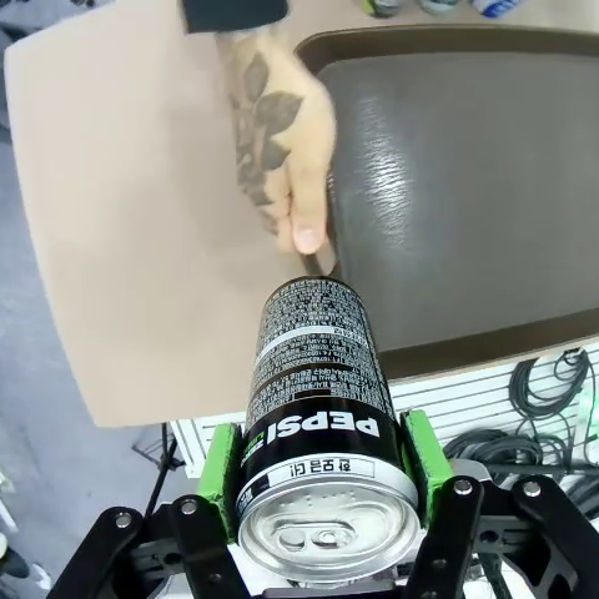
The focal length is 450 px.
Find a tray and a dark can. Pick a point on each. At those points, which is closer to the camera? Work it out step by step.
Tray: pixel (503, 227), depth: about 37.9 cm
Dark can: pixel (326, 504), depth: about 10.4 cm
Comparison: 10.4 < 37.9
Answer: dark can
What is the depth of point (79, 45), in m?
0.46
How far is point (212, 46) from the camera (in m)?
0.48
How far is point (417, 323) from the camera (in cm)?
40.3
